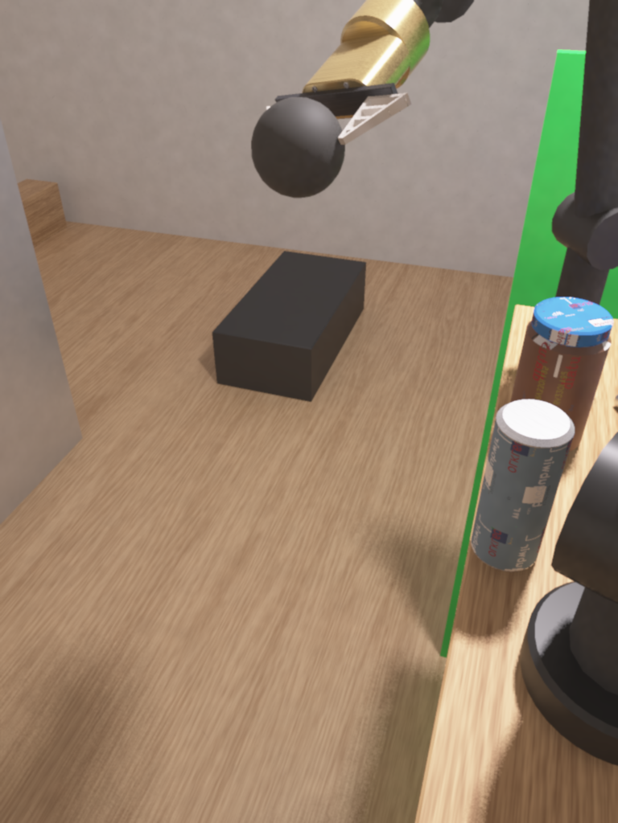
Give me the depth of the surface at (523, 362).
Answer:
~0.617 metres.
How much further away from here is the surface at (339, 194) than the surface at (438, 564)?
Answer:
~1.339 metres.
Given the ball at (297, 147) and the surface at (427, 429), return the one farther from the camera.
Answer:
The surface at (427, 429).
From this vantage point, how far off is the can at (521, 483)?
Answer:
~0.478 metres.
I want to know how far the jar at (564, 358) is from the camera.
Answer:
~0.580 metres.
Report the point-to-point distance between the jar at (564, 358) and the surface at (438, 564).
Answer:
~1.233 metres.
